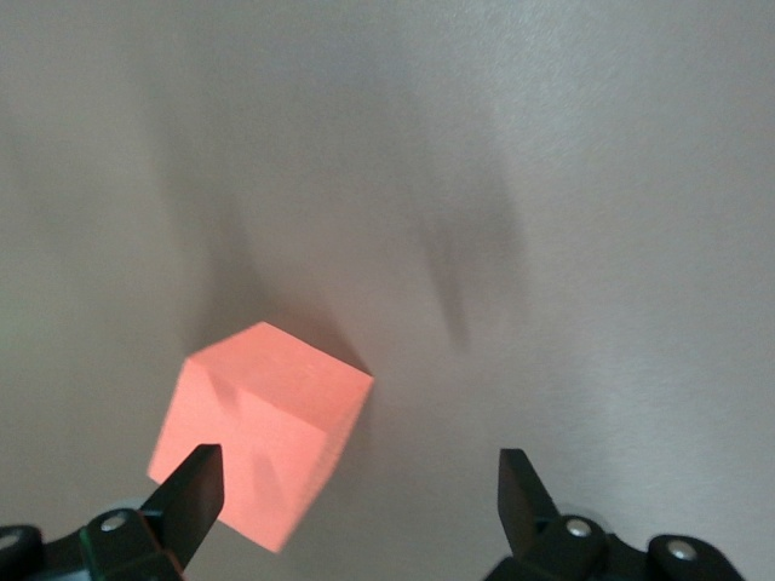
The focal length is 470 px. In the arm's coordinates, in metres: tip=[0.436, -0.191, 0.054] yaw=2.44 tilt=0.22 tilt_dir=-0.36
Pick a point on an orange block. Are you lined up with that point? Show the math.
Orange block: at (259, 393)
Spot straight below the gripper: (396, 405)
Error right in the picture ≈ -0.041 m
Error up in the picture ≈ 0.024 m
Picture right, in the arm's axes = (cos(yaw), sin(yaw)) = (cos(2.44), sin(2.44)) = (-0.764, 0.645)
Picture up, in the arm's axes = (-sin(yaw), cos(yaw)) = (-0.645, -0.764)
Move = error right × picture right + error up × picture up = -0.041 × (-0.764, 0.645) + 0.024 × (-0.645, -0.764) = (0.016, -0.045) m
Goal = tip + move = (0.436, -0.191) + (0.016, -0.045) = (0.452, -0.236) m
Distance to move = √(0.016² + (-0.045)²) = 0.048 m
Lined up (within 0.02 m)? 0.048 ≥ 0.02, so no
